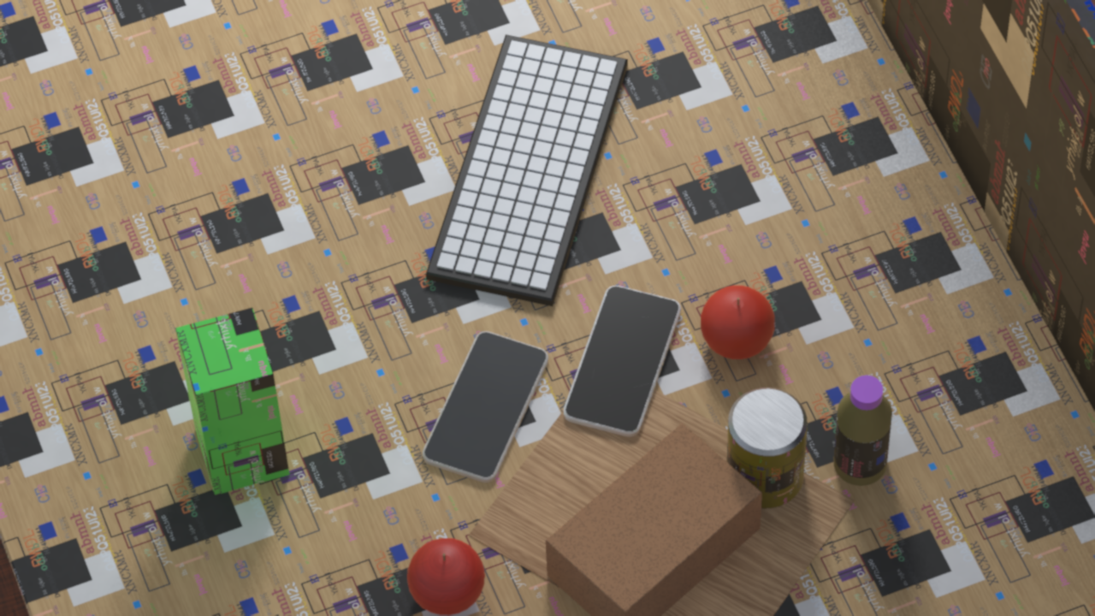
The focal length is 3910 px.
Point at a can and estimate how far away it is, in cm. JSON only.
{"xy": [768, 443], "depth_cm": 364.4}
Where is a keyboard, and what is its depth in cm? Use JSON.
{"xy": [527, 170], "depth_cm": 392.9}
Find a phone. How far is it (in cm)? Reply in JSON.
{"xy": [485, 406], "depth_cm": 379.1}
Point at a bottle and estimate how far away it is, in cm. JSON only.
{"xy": [862, 433], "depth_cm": 366.2}
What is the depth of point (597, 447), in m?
3.77
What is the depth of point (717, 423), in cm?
378.5
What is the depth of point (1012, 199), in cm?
380.5
